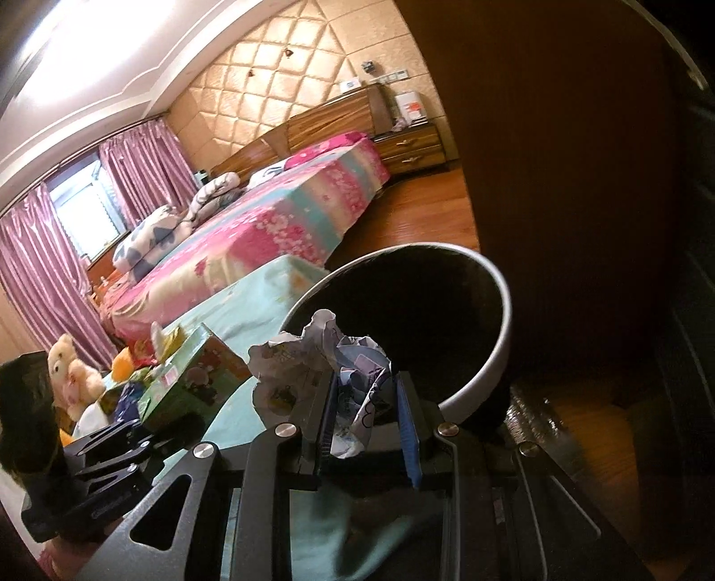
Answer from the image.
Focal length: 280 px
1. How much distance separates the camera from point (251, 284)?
16.8 inches.
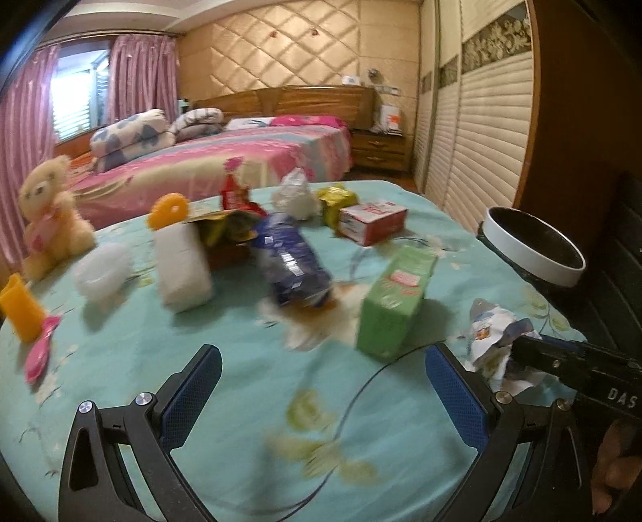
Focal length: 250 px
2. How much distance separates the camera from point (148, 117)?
42.6 inches.
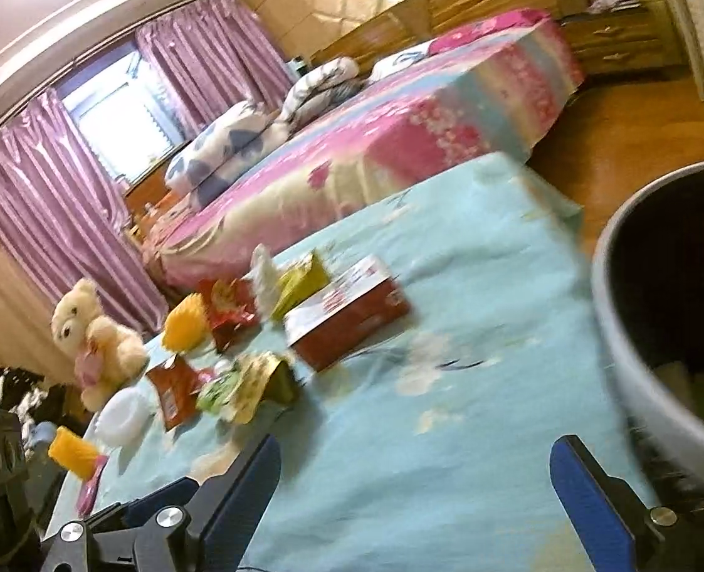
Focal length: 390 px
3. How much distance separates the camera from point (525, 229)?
9.5 inches.
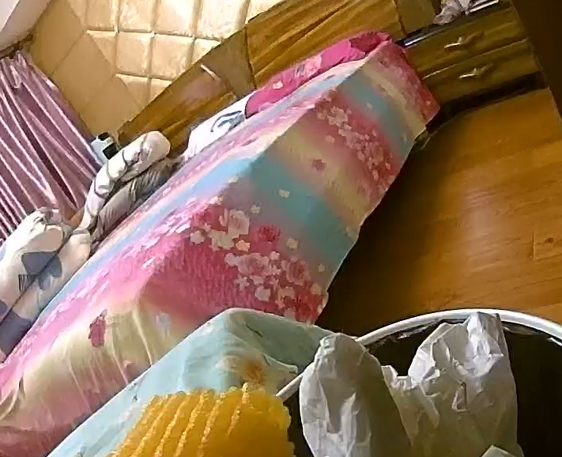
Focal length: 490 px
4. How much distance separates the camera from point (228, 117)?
96.3 inches.
